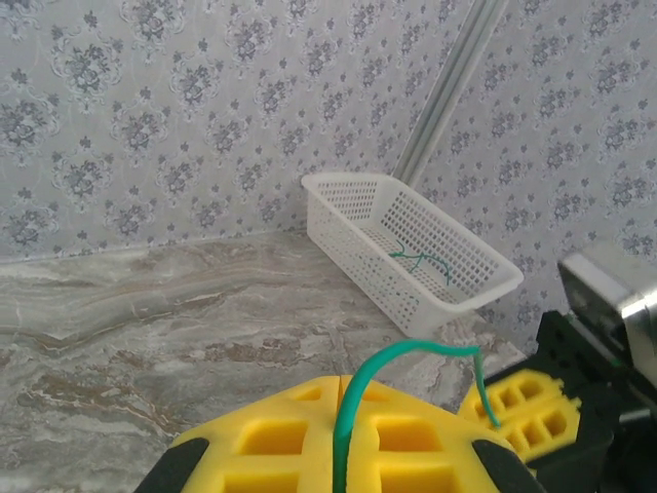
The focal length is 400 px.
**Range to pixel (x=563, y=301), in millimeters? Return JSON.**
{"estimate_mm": 688}

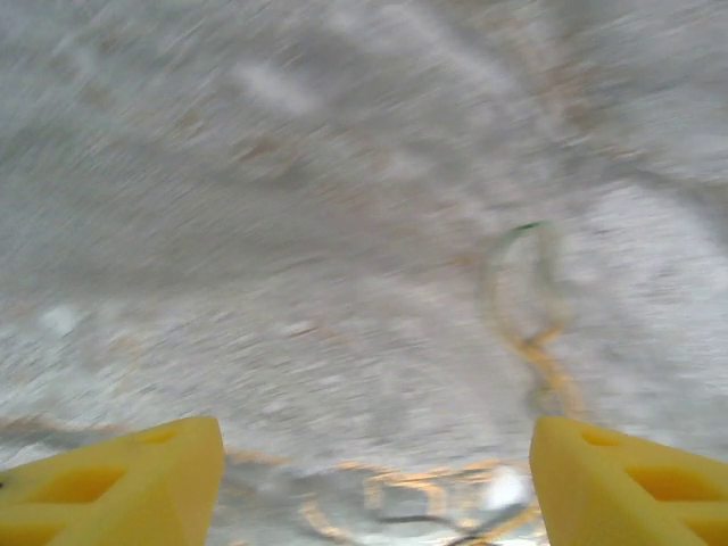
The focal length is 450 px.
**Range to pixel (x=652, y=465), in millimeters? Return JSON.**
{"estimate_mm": 69}

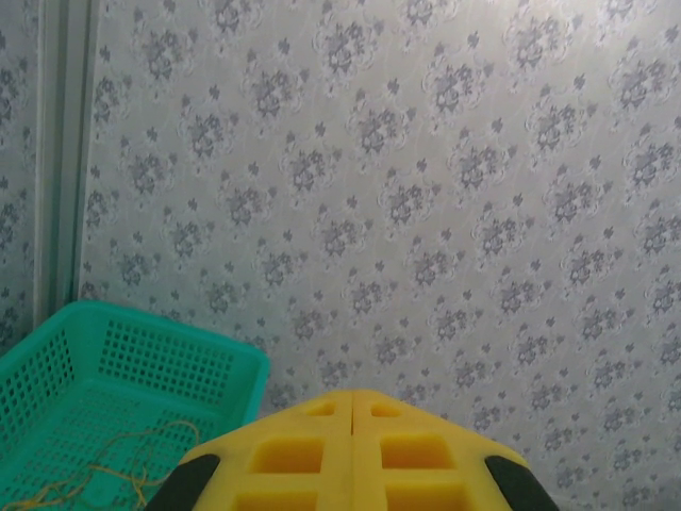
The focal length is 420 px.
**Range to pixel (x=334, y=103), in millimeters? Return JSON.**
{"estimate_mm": 432}

